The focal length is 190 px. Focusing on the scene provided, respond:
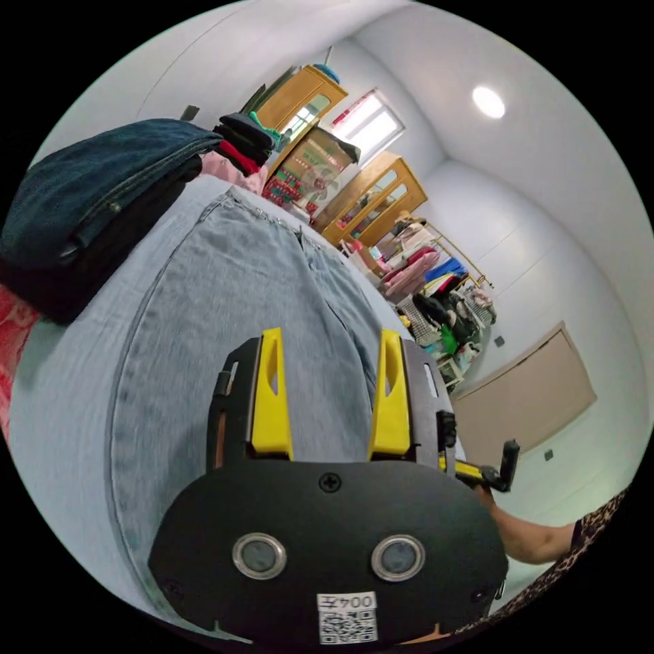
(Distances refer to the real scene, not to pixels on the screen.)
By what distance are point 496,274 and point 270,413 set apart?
2.878 meters

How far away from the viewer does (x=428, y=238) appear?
2.127 m

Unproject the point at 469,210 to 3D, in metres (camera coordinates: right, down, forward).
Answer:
(2.154, -1.887, 2.137)

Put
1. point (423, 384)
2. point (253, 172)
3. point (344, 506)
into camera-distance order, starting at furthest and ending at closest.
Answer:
point (253, 172) > point (423, 384) > point (344, 506)

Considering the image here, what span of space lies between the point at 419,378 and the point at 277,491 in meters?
0.075

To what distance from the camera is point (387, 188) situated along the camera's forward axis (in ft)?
8.191

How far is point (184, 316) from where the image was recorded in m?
0.213

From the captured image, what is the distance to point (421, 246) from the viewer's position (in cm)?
203.3

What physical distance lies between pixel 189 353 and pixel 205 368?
0.091ft

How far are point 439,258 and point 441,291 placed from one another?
694mm

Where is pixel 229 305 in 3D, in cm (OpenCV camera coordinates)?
(-15.7, -4.4, 27.8)

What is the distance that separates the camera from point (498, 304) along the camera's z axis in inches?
70.43

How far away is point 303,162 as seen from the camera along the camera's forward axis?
5.918 ft

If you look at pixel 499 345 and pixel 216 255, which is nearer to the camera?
pixel 216 255

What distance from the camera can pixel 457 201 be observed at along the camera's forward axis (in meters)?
2.285

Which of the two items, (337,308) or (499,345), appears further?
(499,345)

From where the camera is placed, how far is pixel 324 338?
0.364 m

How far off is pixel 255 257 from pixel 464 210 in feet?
11.080

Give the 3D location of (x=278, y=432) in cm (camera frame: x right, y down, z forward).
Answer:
(-2.0, 3.7, 6.6)

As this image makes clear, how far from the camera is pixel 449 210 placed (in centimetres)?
238.2

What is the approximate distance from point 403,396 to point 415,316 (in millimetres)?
1693

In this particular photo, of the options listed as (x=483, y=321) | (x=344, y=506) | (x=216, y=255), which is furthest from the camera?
(x=483, y=321)

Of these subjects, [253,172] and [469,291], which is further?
[469,291]
